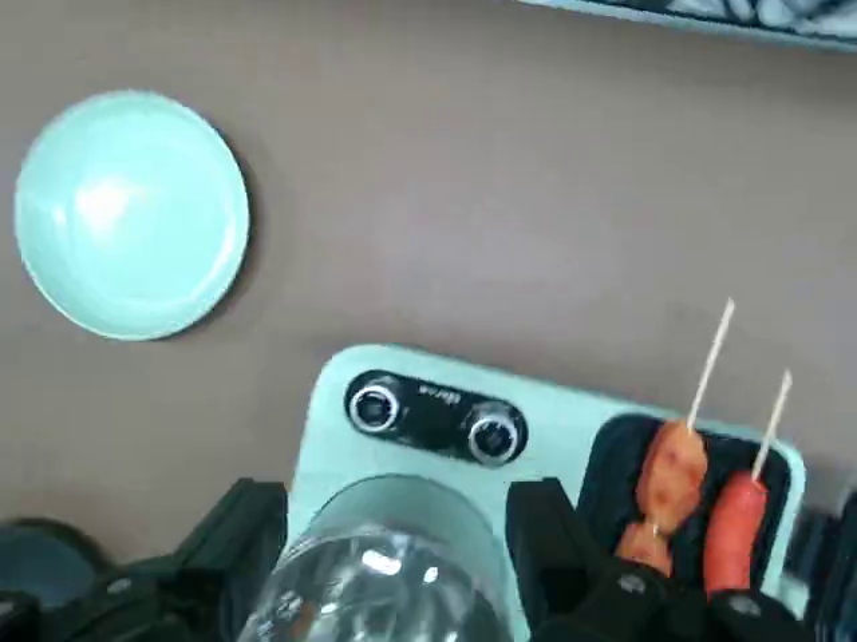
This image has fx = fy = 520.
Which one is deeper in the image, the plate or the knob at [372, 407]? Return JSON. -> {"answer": "plate"}
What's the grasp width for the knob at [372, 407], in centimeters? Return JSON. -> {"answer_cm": 3.5}
